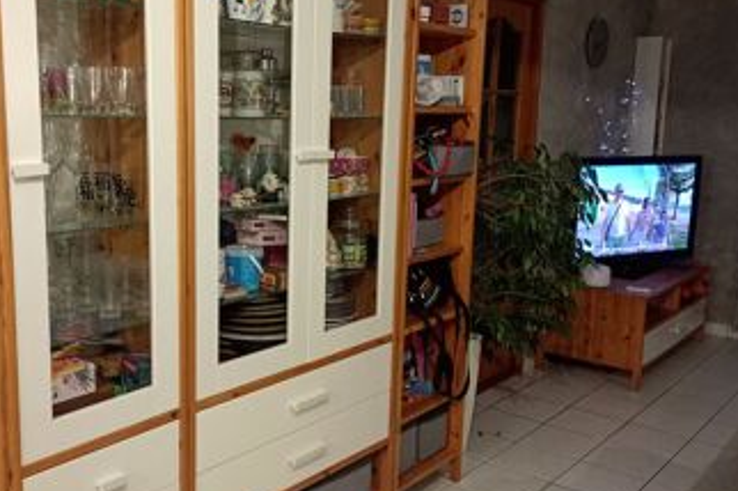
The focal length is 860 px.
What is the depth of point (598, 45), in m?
5.160
